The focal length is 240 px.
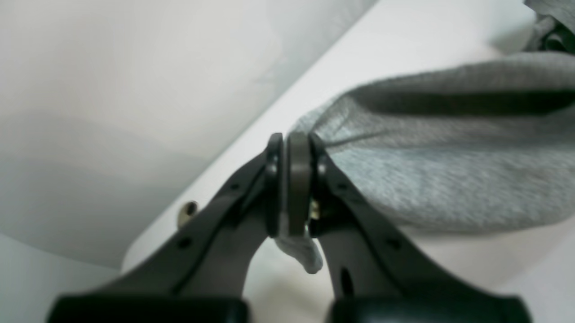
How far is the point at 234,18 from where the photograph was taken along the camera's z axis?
0.479 metres

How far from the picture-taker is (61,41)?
413mm

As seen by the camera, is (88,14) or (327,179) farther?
(88,14)

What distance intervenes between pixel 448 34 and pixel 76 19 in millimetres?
600

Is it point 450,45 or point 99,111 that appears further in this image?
point 99,111

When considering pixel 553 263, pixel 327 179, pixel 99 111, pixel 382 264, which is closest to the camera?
pixel 382 264

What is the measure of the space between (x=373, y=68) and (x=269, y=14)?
250mm

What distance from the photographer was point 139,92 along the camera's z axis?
1.620 feet

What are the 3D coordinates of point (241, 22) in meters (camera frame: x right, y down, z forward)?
(-0.103, -0.285, 0.487)

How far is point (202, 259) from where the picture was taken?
0.058 metres

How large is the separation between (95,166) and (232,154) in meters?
0.309

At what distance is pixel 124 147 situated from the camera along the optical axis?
1.786ft

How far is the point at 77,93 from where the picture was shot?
1.503ft

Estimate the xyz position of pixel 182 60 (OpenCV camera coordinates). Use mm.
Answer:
(-221, -208, 489)

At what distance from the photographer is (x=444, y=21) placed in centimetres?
37.6

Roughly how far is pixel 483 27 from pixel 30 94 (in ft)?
2.455

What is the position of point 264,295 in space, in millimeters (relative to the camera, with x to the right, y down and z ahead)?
(-37, 175, 323)

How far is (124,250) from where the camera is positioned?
70.6 centimetres

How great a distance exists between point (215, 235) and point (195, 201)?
536 mm

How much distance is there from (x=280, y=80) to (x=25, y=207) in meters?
0.656

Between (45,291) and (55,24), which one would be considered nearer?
(55,24)

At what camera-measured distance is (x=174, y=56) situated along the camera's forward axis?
47.9 cm

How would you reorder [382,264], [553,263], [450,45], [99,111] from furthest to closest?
[99,111], [450,45], [553,263], [382,264]
